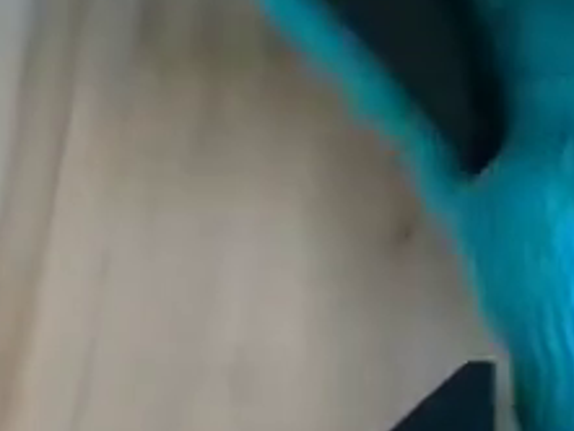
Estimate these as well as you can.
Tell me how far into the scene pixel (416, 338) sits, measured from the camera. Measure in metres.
approx. 0.116 meters

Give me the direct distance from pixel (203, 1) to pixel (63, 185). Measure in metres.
approx. 0.036 meters

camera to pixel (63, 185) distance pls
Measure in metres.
approx. 0.136 meters

